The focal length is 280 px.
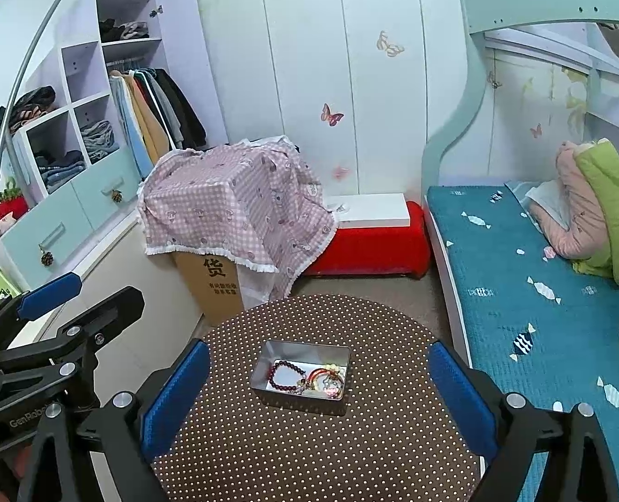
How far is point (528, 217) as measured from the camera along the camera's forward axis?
1.068 m

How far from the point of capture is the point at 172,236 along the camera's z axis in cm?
104.2

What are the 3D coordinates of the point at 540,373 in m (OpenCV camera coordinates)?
(0.617, 0.322, 0.519)

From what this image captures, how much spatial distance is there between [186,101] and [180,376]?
4.799ft

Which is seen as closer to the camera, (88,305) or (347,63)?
(88,305)

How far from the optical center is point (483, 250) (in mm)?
952

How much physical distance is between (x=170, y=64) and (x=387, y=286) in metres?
1.636

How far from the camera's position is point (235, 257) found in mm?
992

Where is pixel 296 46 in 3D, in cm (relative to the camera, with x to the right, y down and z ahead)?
(-7.1, -98.7, 110.6)

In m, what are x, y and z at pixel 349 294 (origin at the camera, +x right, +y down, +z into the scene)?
(0.200, 0.219, 1.415)

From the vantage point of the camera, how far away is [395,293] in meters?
1.363

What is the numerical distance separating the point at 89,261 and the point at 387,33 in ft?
5.069

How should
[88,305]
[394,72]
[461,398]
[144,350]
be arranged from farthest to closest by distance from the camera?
[394,72], [144,350], [88,305], [461,398]

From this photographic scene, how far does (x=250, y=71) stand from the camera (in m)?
1.205

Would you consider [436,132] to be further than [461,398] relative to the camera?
Yes

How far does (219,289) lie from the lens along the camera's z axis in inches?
46.97

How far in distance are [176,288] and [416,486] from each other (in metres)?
1.200

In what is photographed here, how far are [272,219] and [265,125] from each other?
55.4 centimetres

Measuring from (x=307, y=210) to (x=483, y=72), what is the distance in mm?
1134

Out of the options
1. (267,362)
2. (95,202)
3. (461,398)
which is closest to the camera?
(461,398)

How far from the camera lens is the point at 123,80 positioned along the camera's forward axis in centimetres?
82.7

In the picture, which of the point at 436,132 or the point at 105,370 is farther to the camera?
the point at 436,132

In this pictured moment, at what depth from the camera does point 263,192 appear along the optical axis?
3.720 feet
